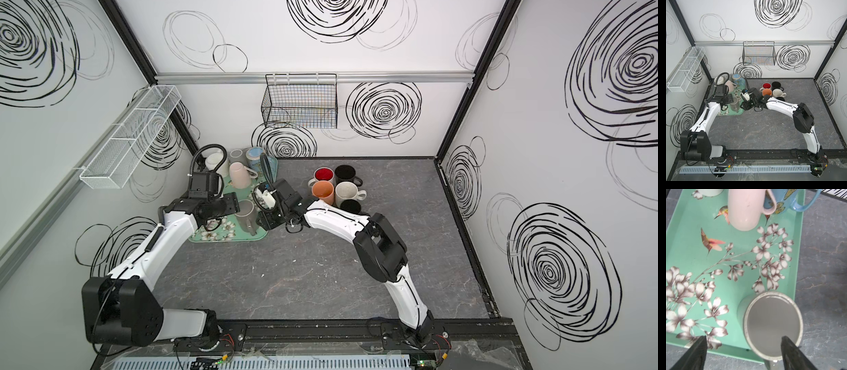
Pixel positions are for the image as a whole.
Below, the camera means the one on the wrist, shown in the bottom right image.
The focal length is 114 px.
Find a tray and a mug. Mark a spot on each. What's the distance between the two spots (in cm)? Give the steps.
Tray: at (687, 230), depth ≈ 27.1 cm
Mug: at (773, 322), depth ≈ 14.4 cm
Offset across the image ≈ 23.1 cm
Depth offset = 27.1 - 14.4 = 12.7 cm
Straight-line distance = √(offset across the image² + depth offset²) = √(23.1² + 12.7²) = 26.4 cm
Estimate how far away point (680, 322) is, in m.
0.232
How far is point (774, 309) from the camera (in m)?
0.146
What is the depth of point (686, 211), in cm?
28.1
